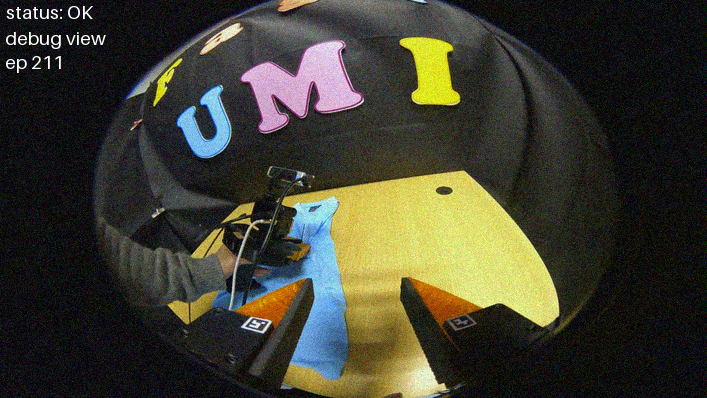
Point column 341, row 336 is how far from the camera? 7.5 inches.
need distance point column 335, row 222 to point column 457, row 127 20.4 inches.
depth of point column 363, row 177 25.2 inches.
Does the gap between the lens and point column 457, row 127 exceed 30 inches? Nope.
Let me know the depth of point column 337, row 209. 21.4 inches.
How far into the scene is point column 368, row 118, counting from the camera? 19.0 inches.
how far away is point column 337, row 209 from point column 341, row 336 16.0 inches.
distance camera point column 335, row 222 18.8 inches.
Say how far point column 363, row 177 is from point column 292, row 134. 12.0 inches.
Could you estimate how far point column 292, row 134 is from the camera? 20.7 inches.
